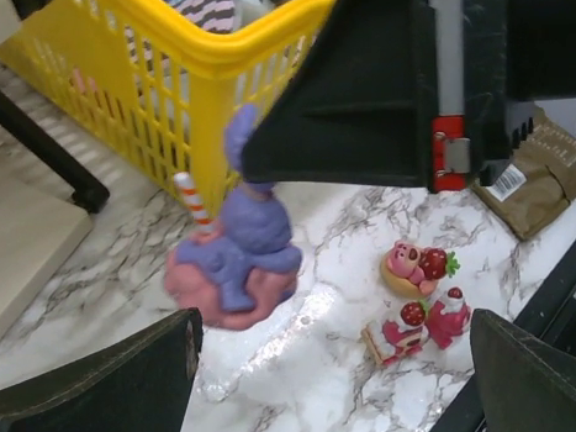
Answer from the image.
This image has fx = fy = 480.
<question>Relative to the purple-pink figurine, is a leftward gripper move in the camera view a move away from or toward it?</question>
<answer>Toward</answer>
<question>Is the sign of range_to(the strawberry @ column 438, row 262) minus range_to(the purple-pink figurine) negative or positive?</question>
<answer>Positive</answer>
<question>If the strawberry @ column 438, row 262 started tipping sideways toward the purple bunny, which side of the strawberry @ column 438, row 262, left or right as the camera sees it, would need a brace?</question>
<answer>Left</answer>
<question>If one person said the purple bunny is left of the strawberry @ column 438, row 262 and another said the strawberry @ column 438, row 262 is left of the purple bunny, which claim would be right, the first claim or the second claim?</question>
<answer>The first claim</answer>
<question>Flicking between left and right images of a stereo camera here, which would appear to jump more: the purple bunny or the strawberry @ column 438, row 262?</question>
<answer>The purple bunny</answer>
